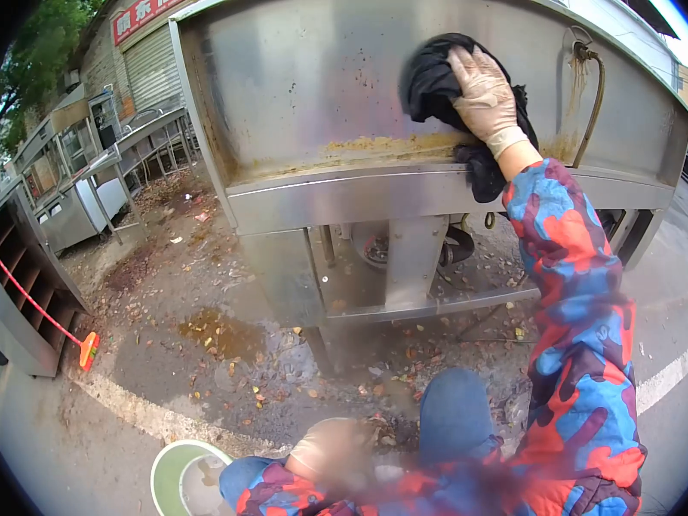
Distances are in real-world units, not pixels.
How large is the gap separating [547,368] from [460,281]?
109.8 cm

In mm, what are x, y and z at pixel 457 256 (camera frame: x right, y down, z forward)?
(284, -4, 618)

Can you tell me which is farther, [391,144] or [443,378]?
[443,378]

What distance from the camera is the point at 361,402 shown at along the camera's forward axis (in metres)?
0.841

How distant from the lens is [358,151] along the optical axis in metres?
0.384

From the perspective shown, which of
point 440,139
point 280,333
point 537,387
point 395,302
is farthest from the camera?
point 280,333

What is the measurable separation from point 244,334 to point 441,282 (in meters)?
0.957

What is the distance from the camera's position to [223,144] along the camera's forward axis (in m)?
0.365

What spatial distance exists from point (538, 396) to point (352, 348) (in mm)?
865

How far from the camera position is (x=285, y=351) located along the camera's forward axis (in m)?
1.029

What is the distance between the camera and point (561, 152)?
1.153 ft

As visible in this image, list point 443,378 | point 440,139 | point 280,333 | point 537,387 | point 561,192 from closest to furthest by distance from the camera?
point 537,387
point 561,192
point 440,139
point 443,378
point 280,333

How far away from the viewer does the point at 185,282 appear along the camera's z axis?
4.609 ft

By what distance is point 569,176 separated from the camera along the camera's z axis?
0.711 feet

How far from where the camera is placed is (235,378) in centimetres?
94.6

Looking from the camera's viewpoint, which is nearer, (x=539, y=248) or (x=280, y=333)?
(x=539, y=248)

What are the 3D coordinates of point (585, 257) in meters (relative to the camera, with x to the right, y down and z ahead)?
(0.254, 0.000, 0.190)

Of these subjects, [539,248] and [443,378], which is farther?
[443,378]

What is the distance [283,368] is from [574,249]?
1.024 m

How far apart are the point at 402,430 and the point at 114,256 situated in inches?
102.53

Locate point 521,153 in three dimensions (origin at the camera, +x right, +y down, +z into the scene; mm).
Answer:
(224, -133, 259)

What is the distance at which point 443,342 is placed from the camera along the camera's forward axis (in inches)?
38.86

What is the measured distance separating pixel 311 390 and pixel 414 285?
613 millimetres
